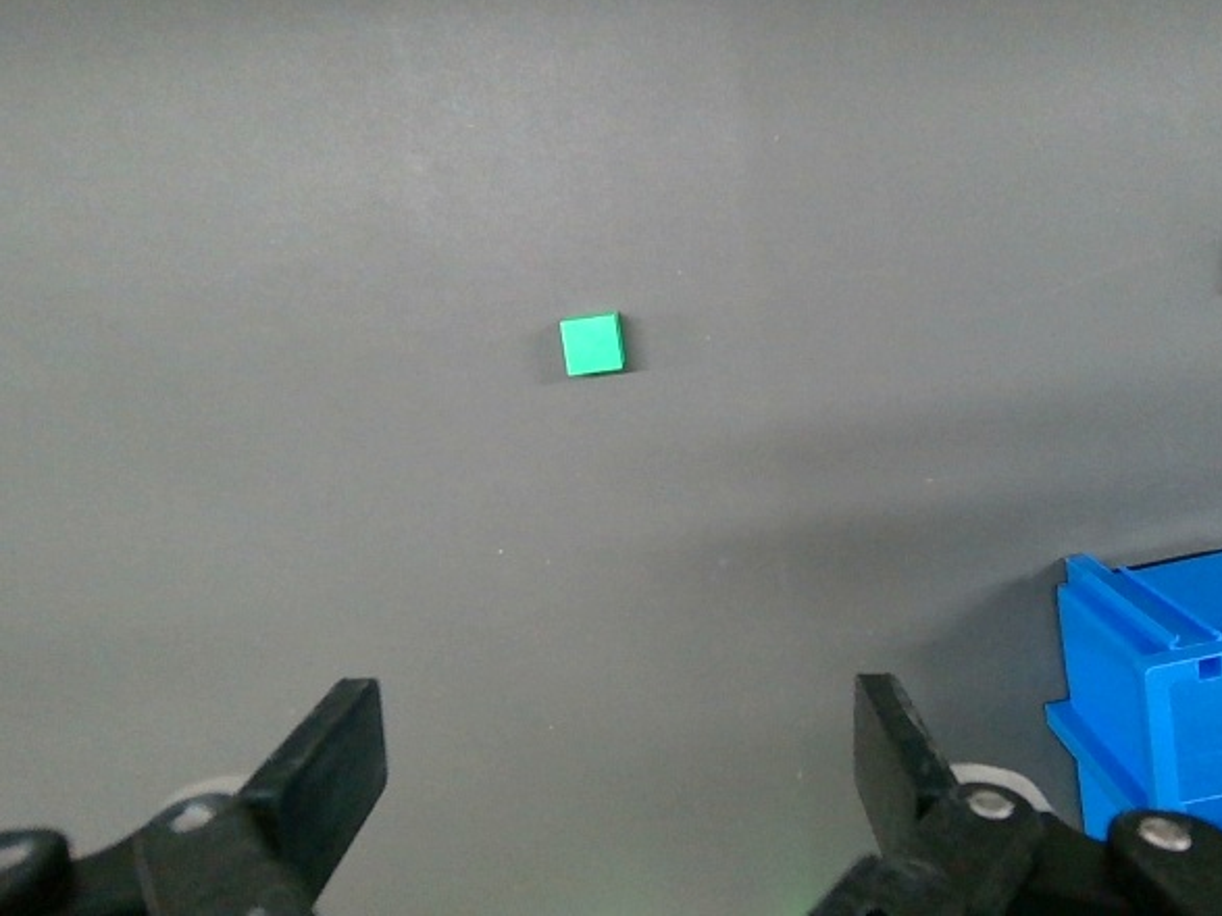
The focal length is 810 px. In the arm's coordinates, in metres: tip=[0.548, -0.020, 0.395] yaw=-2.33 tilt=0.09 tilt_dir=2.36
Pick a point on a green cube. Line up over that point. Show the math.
Green cube: pixel (594, 344)
Where the gripper would land: (658, 413)
Gap right in the picture ≈ -0.039 m
Gap up in the picture ≈ 0.051 m
Picture right, in the arm's axes = (cos(yaw), sin(yaw)) = (cos(-2.33), sin(-2.33)) = (-0.688, -0.725)
Picture up, in the arm's axes = (-sin(yaw), cos(yaw)) = (0.725, -0.688)
Move = gap right × picture right + gap up × picture up = -0.039 × (-0.688, -0.725) + 0.051 × (0.725, -0.688) = (0.064, -0.007) m
Target = tip + move = (0.548, -0.020) + (0.064, -0.007) = (0.612, -0.027) m
Length of the move = √(0.064² + (-0.007)²) = 0.064 m
Already lined up (within 0.02 m)? 0.064 ≥ 0.02, so no
